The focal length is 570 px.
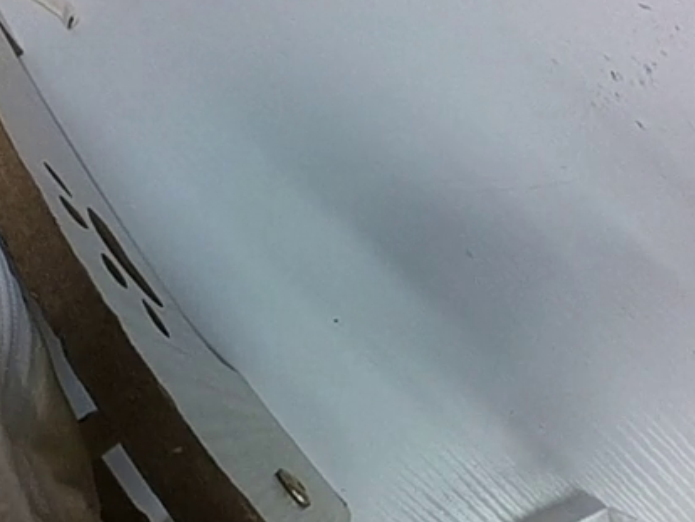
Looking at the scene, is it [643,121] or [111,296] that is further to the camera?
[643,121]

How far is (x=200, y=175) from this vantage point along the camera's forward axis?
0.273 metres

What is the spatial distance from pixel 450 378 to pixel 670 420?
0.361 feet

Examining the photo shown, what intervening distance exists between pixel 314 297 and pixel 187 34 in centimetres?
17.3

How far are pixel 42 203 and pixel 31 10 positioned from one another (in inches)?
11.88

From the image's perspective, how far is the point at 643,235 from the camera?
0.853ft

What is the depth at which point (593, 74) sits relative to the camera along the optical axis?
29.0 centimetres

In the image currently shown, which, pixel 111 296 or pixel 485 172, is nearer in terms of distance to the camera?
pixel 111 296

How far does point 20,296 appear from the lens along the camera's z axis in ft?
0.326

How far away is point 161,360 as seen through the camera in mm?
113

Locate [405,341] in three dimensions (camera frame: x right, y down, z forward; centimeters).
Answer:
(2.5, 3.5, 24.6)

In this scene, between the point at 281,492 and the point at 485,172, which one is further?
the point at 485,172

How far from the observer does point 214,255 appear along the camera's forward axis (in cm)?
26.0

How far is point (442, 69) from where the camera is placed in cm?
29.1

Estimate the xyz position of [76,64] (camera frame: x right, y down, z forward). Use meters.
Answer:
(-0.160, -0.117, 0.299)

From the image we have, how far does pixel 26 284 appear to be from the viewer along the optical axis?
0.099 metres

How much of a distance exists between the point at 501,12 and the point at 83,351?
11.71 inches
